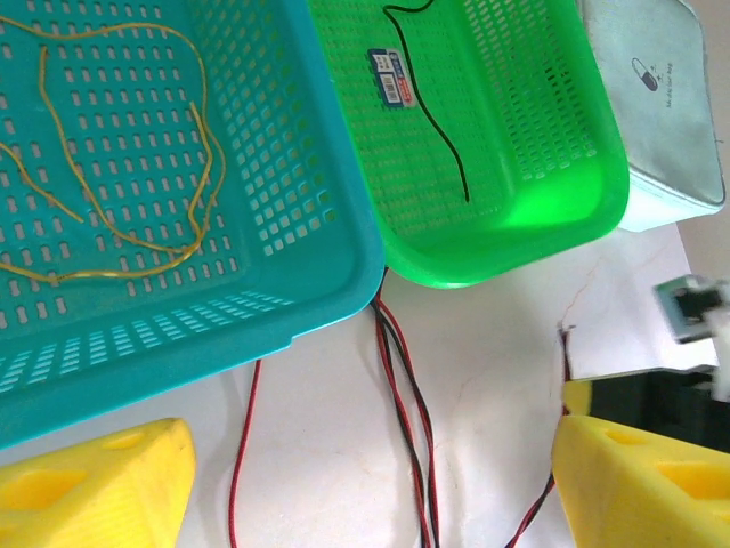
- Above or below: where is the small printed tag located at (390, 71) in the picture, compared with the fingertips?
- Above.
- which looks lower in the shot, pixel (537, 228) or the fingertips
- The fingertips.
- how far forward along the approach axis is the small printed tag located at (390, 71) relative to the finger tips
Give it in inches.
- Approx. 14.1 inches.
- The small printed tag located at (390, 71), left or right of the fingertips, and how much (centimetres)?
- Right by 1.8 centimetres.
